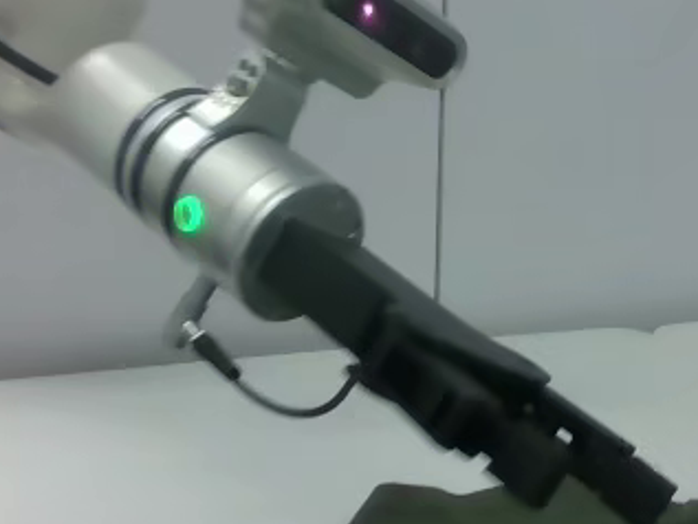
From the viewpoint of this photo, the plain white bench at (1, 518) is 70 cm away.
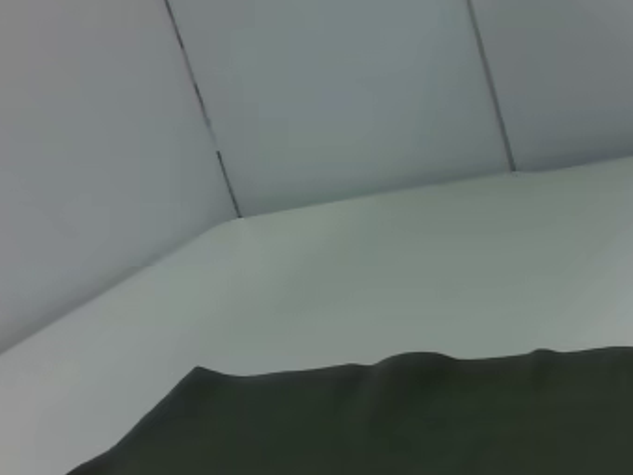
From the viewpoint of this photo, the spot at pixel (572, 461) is 54 cm away.
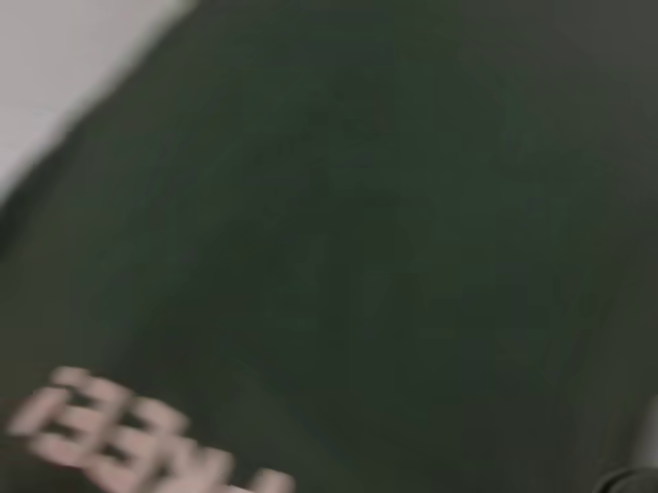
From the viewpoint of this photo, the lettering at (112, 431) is 38 cm away.
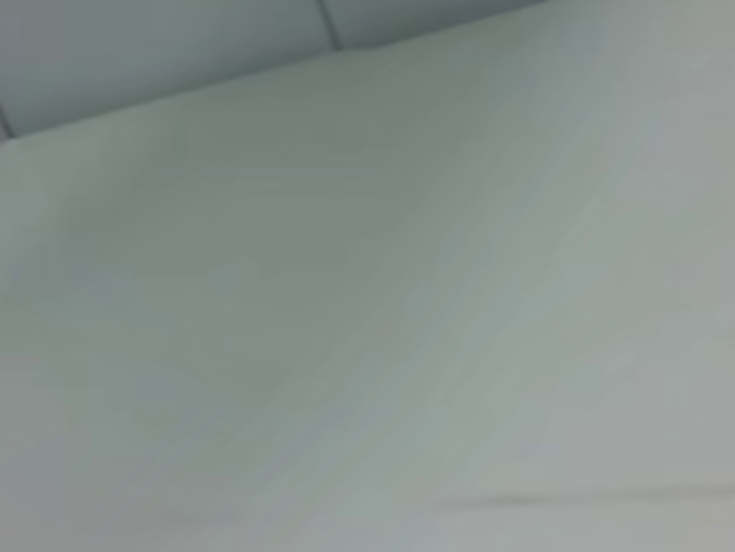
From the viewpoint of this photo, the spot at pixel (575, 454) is 50 cm away.
